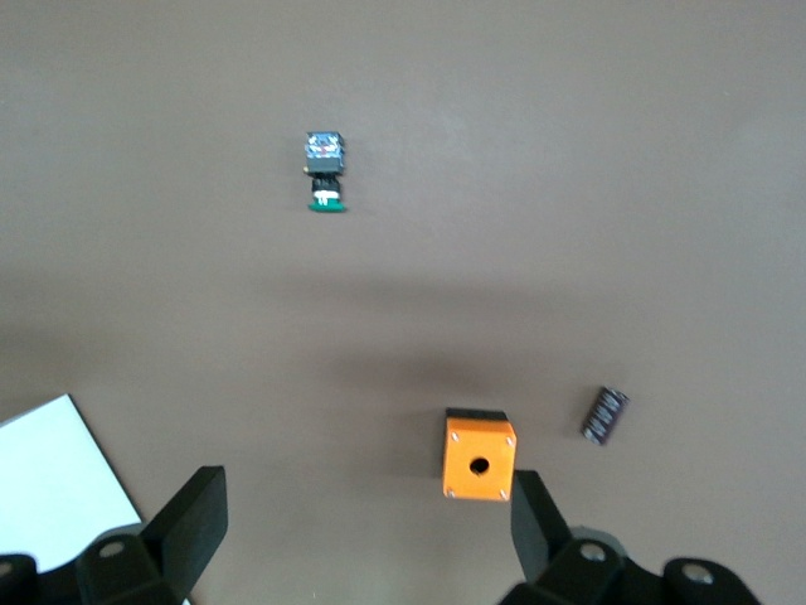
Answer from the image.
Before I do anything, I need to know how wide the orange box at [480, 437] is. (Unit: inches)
3.0 in
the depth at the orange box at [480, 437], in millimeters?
524 mm
